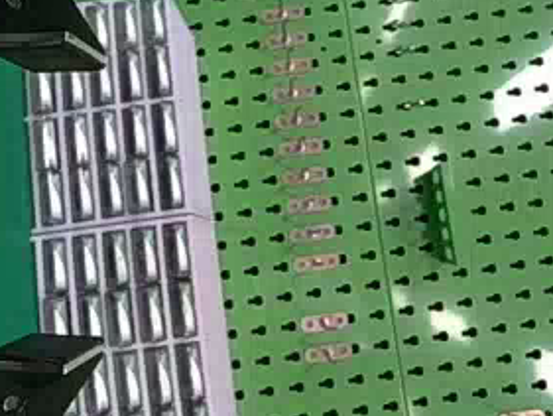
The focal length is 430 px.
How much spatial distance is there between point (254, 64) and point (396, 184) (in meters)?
0.330

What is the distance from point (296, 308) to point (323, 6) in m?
0.539

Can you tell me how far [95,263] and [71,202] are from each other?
0.305 ft

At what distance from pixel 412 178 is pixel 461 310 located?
0.776 ft

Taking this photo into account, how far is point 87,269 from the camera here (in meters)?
0.587

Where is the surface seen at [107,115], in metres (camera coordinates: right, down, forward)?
(-0.238, -0.131, 0.611)

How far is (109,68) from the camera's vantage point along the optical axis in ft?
2.018

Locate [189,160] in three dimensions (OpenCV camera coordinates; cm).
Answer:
(-12.6, -7.0, 63.2)

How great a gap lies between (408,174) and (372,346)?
0.296 meters

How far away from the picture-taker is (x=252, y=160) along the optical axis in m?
0.746

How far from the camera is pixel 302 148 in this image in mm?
742

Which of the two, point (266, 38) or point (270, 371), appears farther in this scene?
point (266, 38)

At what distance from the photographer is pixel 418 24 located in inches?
30.01

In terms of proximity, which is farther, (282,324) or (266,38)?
(266,38)

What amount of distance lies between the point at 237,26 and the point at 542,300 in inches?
28.10

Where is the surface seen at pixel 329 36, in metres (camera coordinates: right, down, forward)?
(0.097, -0.309, 0.758)

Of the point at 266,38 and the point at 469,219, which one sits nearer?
the point at 469,219

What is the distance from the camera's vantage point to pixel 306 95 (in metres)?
0.750

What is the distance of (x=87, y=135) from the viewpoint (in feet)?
2.005

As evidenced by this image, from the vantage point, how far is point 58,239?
597 millimetres

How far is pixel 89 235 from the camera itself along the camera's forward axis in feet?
1.950
